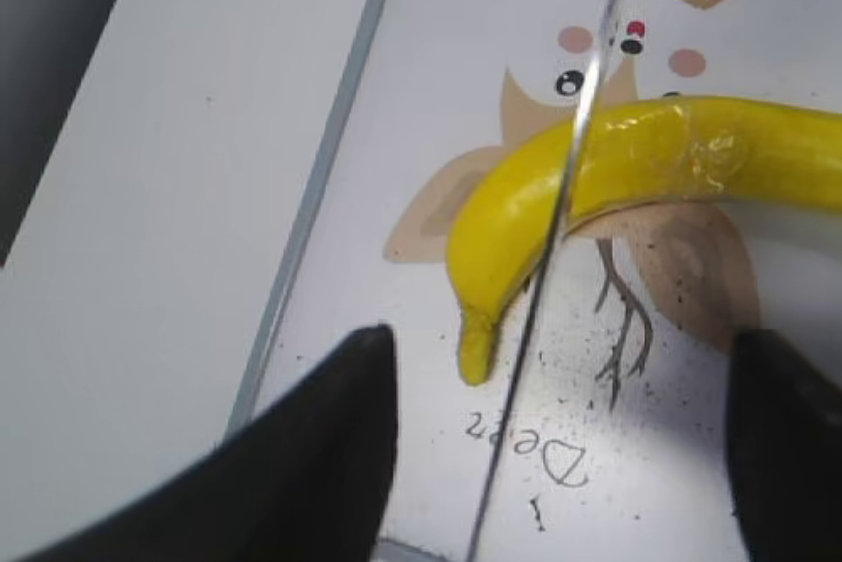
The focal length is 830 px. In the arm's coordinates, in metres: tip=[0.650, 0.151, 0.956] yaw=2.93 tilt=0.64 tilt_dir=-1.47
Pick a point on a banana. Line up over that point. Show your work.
Banana: pixel (669, 147)
Spot straight below the gripper: (661, 384)
Offset right in the picture: about 0.007 m
Offset up in the picture: about 0.074 m
Picture right, in the arm's axes = (cos(yaw), sin(yaw)) = (cos(2.93), sin(2.93)) = (-0.978, 0.210)
Picture up, in the arm's axes = (-sin(yaw), cos(yaw)) = (-0.210, -0.978)
Move = offset right * picture right + offset up * picture up = 0.007 * (-0.978, 0.210) + 0.074 * (-0.210, -0.978) = (-0.022, -0.071) m
New position = tip + move = (0.650, 0.151) + (-0.022, -0.071) = (0.628, 0.080) m
Distance to move = sqrt((-0.022)^2 + (-0.071)^2) = 0.074 m
Lined up before the move (within 0.02 m)? 0.074 >= 0.02, so no
